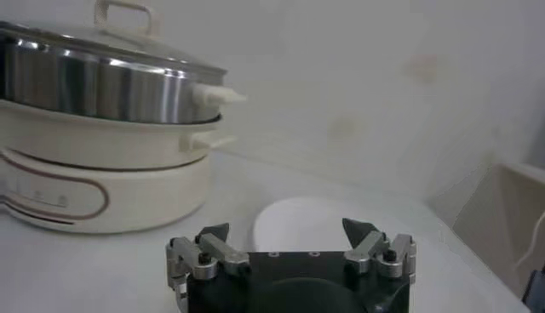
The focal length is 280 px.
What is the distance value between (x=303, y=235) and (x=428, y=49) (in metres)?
0.55

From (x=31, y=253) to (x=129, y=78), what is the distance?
0.22 m

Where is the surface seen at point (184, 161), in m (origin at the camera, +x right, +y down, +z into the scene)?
(-0.119, -0.001, 0.368)

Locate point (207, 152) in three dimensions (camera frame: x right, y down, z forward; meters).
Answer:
(-0.102, -0.014, 0.426)

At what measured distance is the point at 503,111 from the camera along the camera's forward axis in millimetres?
674

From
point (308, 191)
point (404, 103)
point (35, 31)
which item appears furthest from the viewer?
point (404, 103)

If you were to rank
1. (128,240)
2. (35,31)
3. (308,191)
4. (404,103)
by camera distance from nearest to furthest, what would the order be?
(35,31), (128,240), (308,191), (404,103)

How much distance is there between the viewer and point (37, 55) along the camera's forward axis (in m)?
0.26

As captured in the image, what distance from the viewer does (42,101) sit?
27.5cm

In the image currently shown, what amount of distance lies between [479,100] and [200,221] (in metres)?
0.70

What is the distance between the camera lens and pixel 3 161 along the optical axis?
1.014ft

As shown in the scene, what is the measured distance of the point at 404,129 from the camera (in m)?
0.71

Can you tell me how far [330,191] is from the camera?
0.65 metres

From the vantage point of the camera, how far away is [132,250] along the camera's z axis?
13.21 inches

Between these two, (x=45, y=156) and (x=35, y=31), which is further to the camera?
(x=45, y=156)

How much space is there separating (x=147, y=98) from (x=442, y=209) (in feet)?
2.49

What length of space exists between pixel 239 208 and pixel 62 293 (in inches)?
10.55

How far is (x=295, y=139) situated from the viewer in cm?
74.4

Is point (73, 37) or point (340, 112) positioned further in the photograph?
point (340, 112)

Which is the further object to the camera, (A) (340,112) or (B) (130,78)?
(A) (340,112)

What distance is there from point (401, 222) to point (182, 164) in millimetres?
450

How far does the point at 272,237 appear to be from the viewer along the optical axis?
40.3 cm

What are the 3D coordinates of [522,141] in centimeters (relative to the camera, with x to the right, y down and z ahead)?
(61.1, -5.0, 68.5)
